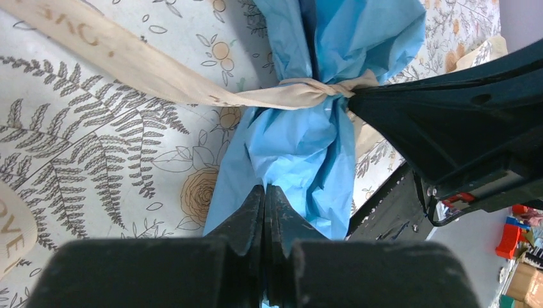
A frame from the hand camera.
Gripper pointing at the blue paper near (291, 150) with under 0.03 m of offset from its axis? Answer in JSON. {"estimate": true}
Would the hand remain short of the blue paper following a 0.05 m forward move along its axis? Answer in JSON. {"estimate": false}
